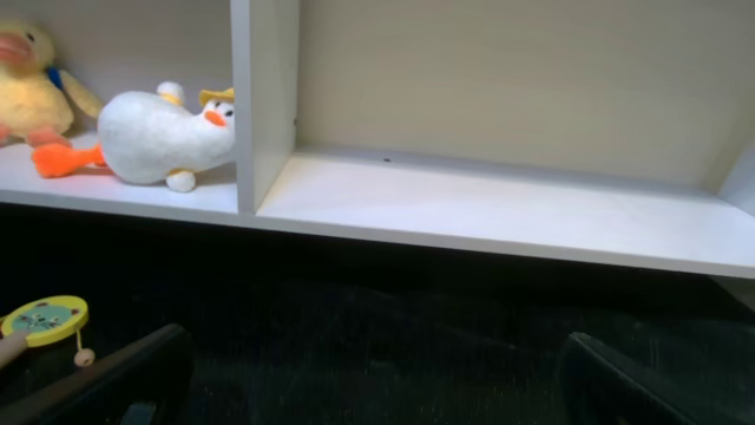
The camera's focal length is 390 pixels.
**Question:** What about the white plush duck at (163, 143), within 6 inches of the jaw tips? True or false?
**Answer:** false

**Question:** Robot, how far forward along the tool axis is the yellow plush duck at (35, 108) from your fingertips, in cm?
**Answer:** approx. 27.5 centimeters

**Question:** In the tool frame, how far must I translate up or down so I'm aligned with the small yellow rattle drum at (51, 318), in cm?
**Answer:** down: 12.8 centimeters

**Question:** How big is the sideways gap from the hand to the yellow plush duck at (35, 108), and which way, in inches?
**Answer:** left: 12.4 inches

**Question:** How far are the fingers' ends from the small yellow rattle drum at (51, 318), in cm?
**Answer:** approx. 30.7 centimeters

